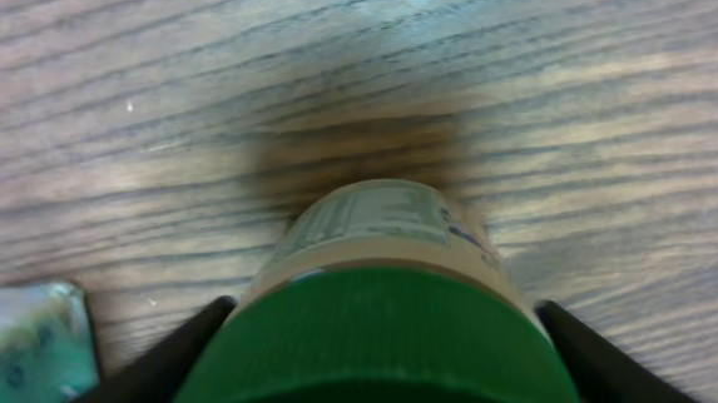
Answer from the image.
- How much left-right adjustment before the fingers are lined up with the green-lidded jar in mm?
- 2 millimeters left
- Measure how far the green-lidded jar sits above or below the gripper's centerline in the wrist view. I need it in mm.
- 26 millimeters up
